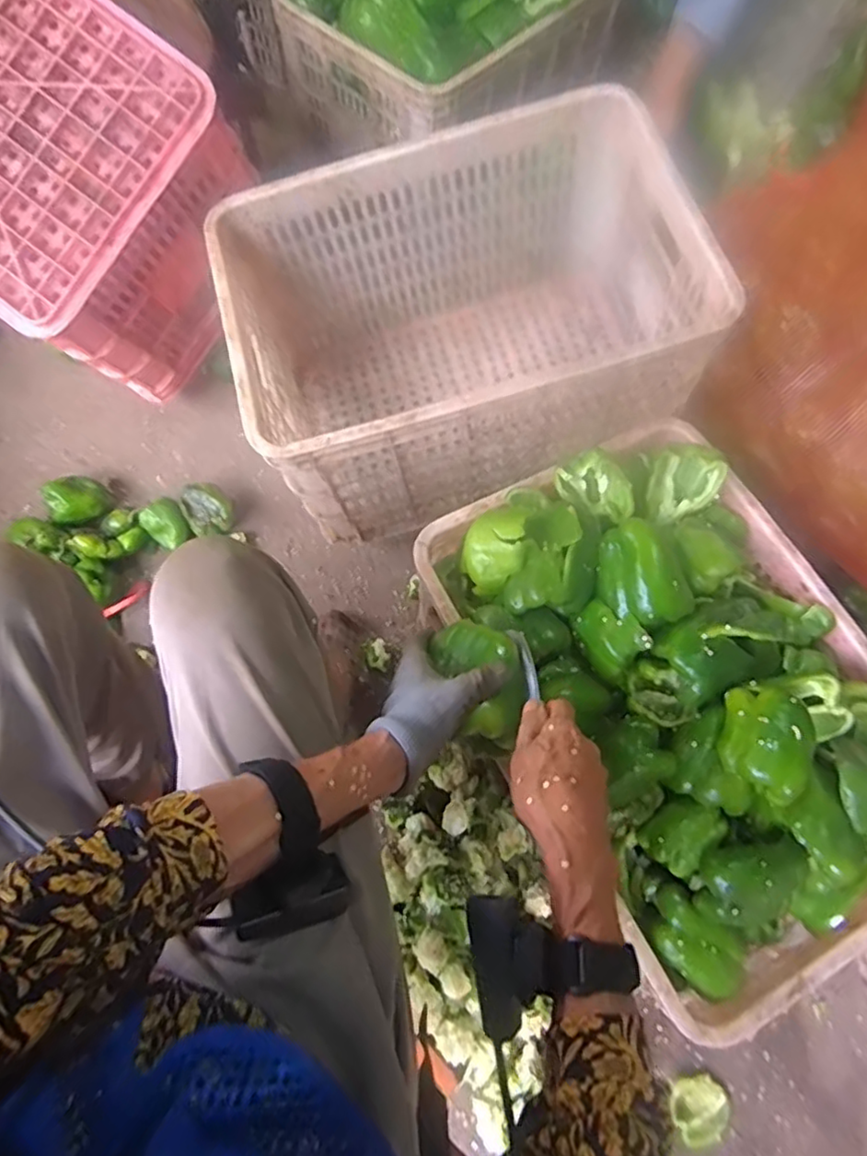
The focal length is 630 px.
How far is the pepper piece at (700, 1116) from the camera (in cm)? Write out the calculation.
Endpoints: (699, 1071), (699, 1151)
Actual size ≈ 9.3 cm
Size in pixels = 1151 − 1071 = 80 px
Distance = focal length × actual size ÷ size in pixels = 630 × 9.3 ÷ 80 = 73.2 cm
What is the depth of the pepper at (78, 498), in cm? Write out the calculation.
Endpoints: (42, 500), (115, 500)
Actual size ≈ 11.1 cm
Size in pixels = 115 − 42 = 73 px
Distance = focal length × actual size ÷ size in pixels = 630 × 11.1 ÷ 73 = 95.8 cm
